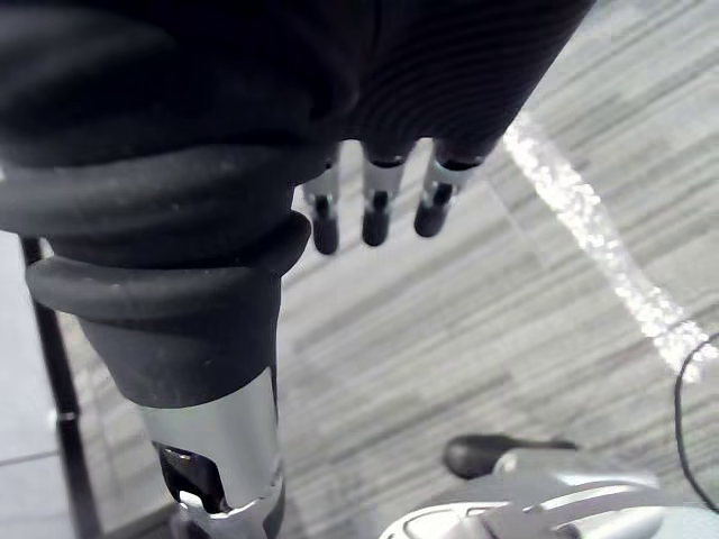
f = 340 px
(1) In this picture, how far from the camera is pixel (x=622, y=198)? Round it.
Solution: 51 cm, roughly.
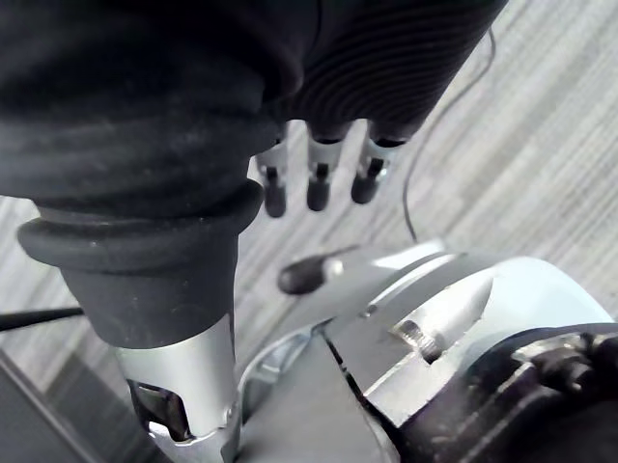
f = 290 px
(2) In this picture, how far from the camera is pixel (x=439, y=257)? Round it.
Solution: 9 cm, roughly.
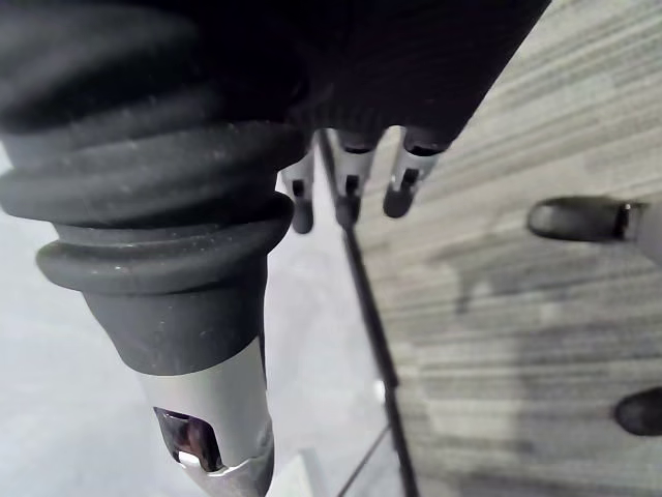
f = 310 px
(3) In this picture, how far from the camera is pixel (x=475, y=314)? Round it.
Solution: 58 cm, roughly.
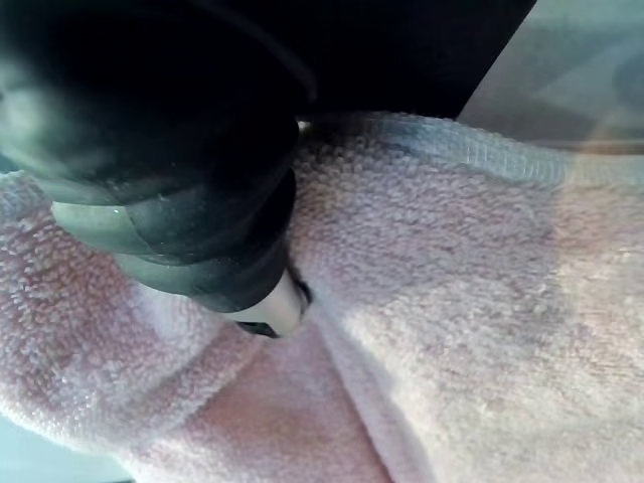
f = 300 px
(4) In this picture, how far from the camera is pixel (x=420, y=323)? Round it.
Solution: 9 cm, roughly.
